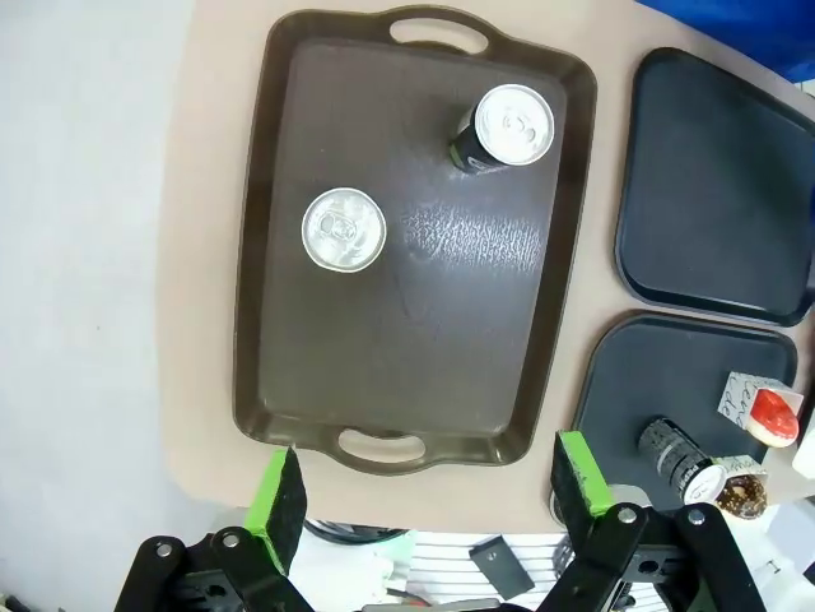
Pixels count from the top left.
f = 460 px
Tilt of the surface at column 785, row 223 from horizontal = 0 degrees
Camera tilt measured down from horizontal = 76 degrees
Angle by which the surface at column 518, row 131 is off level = 3 degrees
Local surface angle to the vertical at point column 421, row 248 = 90 degrees
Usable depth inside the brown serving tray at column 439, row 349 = 2.0 cm
